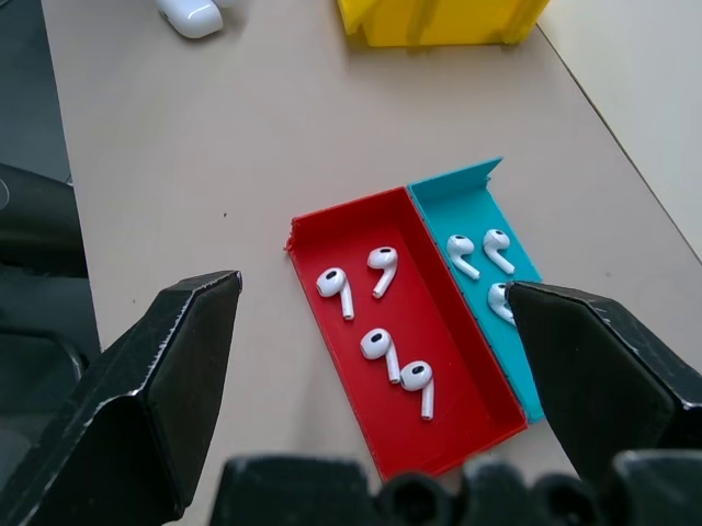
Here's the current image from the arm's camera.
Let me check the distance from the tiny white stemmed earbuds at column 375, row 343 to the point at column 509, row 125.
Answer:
8.4 inches.
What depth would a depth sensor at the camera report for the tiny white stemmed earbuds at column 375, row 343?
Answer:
9.3 inches.
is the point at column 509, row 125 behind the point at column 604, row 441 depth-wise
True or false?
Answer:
True.
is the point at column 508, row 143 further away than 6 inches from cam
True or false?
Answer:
True.
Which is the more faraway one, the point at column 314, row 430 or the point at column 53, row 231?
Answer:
The point at column 53, row 231.
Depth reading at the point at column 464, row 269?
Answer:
10.7 inches.
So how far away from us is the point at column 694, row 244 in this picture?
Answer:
12.3 inches.
